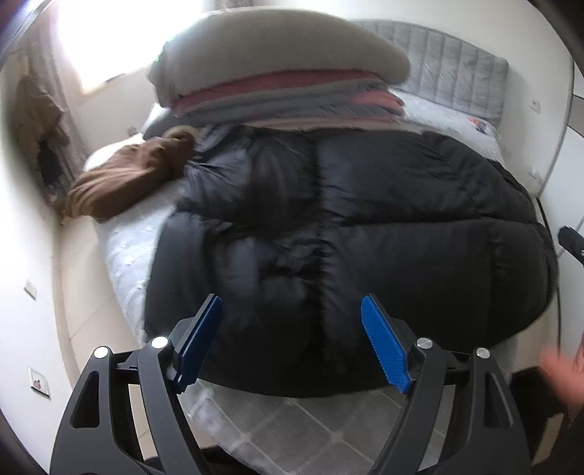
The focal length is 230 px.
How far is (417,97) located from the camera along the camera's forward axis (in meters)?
1.272

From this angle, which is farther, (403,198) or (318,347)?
(403,198)

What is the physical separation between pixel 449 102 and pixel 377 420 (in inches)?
75.58

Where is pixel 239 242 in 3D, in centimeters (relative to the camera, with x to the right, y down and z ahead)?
(-4.4, 0.4, 19.1)

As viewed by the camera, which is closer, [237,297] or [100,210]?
[237,297]

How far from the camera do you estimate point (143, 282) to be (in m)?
0.325

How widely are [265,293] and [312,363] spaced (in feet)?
0.211

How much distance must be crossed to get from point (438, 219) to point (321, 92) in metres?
0.643

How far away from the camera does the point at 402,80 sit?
639 mm

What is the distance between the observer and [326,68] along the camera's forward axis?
55.4 centimetres

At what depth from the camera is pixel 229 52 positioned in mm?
415

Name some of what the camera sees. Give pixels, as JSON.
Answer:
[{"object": "big black puffer coat", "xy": [346, 236]}]

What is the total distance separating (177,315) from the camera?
16.7 cm

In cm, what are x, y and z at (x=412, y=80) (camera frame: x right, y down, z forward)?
(95.6, -123.3, 124.6)

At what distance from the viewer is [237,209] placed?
21.3cm

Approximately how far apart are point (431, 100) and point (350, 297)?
187.2cm

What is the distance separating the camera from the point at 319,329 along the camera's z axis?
0.149 metres

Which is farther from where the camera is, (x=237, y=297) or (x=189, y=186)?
(x=189, y=186)
